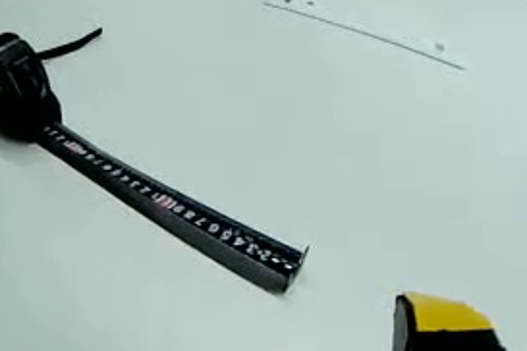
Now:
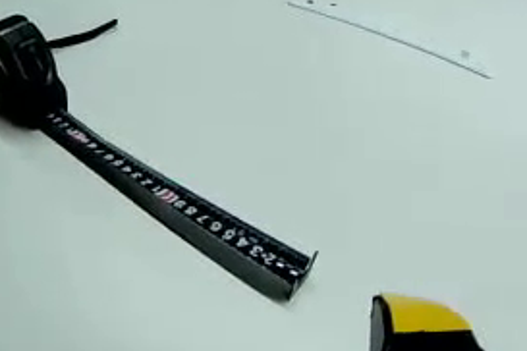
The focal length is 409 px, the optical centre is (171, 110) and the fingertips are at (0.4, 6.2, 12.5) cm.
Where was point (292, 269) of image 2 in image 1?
[287, 264]
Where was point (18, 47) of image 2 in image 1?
[12, 65]
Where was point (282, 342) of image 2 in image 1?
[278, 335]
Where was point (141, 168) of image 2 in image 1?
[139, 177]
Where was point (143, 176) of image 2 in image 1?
[141, 184]
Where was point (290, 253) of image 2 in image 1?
[284, 249]
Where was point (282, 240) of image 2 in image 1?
[275, 237]
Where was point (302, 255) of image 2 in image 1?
[294, 250]
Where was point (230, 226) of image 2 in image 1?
[227, 227]
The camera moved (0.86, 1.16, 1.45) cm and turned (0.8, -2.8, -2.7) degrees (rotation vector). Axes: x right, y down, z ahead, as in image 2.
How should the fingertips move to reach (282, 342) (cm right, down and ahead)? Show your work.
In image 1: (278, 335)
Lens distortion: too large to triangulate
Estimated depth: about 18.4 cm
Right of the camera: about 5.9 cm
Down from the camera: about 12.2 cm
From the fingertips = (right, down, depth) - fingertips = (5.9, 12.2, 18.4) - (0.4, 6.2, 12.5) = (5.5, 6.0, 5.9) cm
If I closed now, would that point be between the fingertips? no
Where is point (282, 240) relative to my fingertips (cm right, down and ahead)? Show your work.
In image 1: (275, 237)
Lens distortion: too large to triangulate
Estimated depth: about 23.9 cm
Right of the camera: about 7.0 cm
Down from the camera: about 8.1 cm
From the fingertips = (right, down, depth) - fingertips = (7.0, 8.1, 23.9) - (0.4, 6.2, 12.5) = (6.6, 1.9, 11.4) cm
If I closed now, would that point be between the fingertips? no
